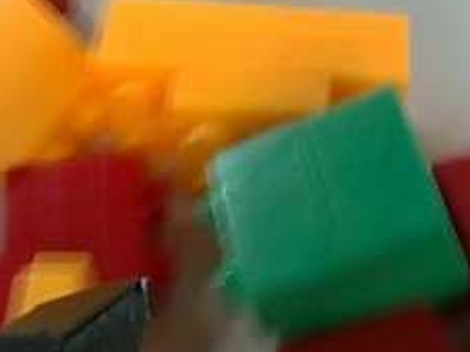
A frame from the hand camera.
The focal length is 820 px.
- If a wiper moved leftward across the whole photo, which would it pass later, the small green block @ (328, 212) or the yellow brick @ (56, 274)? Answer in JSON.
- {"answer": "the yellow brick"}
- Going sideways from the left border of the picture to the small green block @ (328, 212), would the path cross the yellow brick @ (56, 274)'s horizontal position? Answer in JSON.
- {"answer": "yes"}
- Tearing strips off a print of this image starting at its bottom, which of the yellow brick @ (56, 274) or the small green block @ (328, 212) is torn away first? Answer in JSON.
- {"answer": "the yellow brick"}
